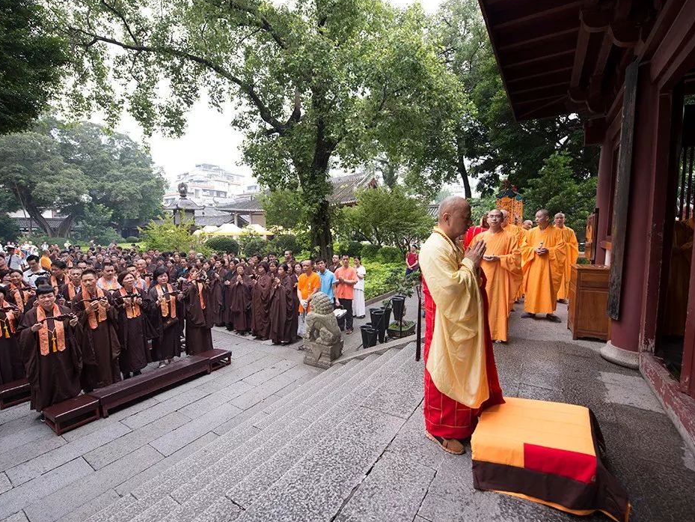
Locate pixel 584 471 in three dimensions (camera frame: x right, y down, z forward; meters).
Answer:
(1.39, 1.23, 2.23)

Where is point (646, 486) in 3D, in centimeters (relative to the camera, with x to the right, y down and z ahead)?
(199, 150, 255)

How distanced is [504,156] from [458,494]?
17953mm

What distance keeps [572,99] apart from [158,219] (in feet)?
155

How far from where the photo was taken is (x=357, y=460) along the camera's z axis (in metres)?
2.89

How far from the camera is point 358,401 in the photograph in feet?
13.1

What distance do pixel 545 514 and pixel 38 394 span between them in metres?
6.57

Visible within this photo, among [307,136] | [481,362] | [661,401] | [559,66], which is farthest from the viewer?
[307,136]

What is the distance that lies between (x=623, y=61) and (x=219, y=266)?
10902mm

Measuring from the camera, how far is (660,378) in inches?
144

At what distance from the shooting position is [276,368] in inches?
298

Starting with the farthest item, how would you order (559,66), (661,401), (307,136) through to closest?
(307,136), (559,66), (661,401)

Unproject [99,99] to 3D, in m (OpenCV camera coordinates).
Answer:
(-9.00, -5.83, 13.21)

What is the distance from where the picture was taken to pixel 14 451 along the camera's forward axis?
15.4 feet

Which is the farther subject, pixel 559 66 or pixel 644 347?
pixel 559 66

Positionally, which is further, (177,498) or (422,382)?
(422,382)

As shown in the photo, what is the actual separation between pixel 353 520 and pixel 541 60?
6.02 meters

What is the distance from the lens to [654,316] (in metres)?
4.13

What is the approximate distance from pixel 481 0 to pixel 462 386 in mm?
3590

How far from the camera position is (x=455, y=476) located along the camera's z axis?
2.66 m

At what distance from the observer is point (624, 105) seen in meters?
4.39

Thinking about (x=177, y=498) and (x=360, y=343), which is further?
(x=360, y=343)

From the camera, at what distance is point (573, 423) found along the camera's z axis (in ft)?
8.67
